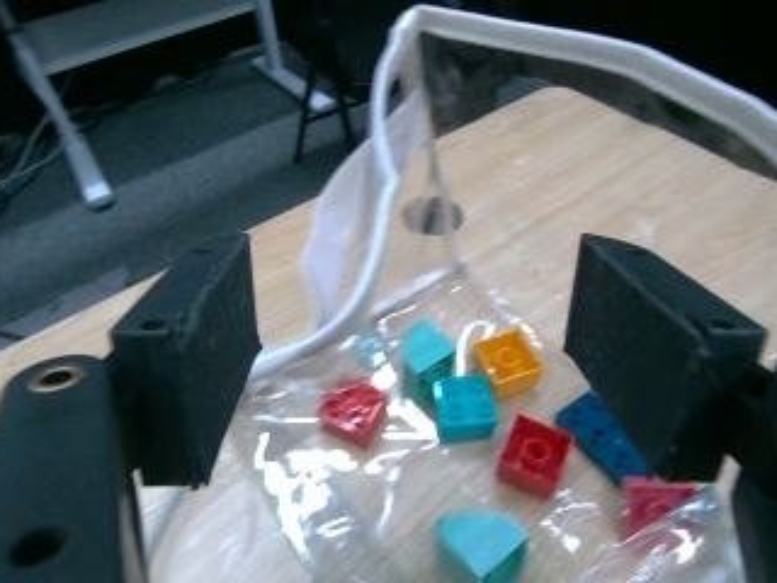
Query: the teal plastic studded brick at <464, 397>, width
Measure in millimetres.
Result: about 34 mm
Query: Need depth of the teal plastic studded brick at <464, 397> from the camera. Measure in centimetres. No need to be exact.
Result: about 30 cm
